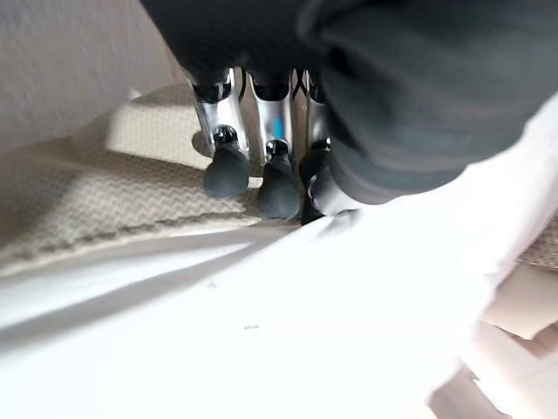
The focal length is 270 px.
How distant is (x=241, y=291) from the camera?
5.93 inches

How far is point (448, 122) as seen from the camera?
7.3cm

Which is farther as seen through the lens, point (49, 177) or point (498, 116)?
point (49, 177)

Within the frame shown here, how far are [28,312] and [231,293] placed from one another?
9.5 centimetres

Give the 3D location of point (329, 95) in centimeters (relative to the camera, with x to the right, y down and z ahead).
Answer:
(1.4, -4.0, 8.5)

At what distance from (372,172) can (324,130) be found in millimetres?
42

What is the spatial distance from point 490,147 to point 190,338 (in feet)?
0.540

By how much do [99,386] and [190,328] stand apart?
0.054m

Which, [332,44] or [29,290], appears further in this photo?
[29,290]

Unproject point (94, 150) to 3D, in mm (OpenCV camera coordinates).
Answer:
(-94, -37, 135)

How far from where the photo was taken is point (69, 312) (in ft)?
0.446

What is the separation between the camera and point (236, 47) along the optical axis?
0.084 m

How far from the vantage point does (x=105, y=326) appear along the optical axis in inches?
5.36

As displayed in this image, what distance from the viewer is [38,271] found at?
12.8 centimetres

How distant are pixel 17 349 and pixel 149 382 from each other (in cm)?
6.5

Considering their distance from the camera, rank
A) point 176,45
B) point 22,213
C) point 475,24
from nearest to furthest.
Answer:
point 475,24 → point 176,45 → point 22,213

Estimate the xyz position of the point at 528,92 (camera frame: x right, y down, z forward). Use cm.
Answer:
(5.8, -3.2, 6.5)

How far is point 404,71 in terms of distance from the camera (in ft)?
0.209

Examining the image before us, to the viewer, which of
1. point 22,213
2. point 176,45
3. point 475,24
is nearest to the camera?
point 475,24

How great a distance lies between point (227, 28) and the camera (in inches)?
3.00

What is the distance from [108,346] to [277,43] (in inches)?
6.21

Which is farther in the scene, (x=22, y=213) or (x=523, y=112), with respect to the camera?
(x=22, y=213)

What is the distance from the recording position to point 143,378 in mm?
156
